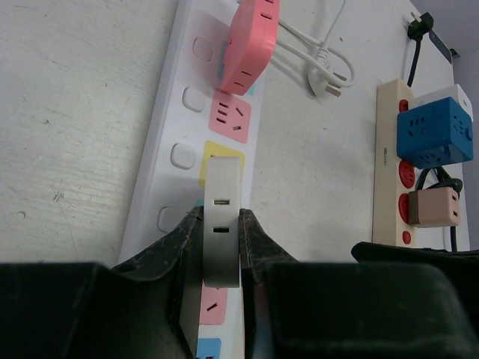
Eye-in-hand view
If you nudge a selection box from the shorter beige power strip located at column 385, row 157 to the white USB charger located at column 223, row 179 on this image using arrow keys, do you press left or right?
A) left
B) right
A
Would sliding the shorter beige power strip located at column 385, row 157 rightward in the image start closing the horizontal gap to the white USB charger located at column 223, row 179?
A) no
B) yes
A
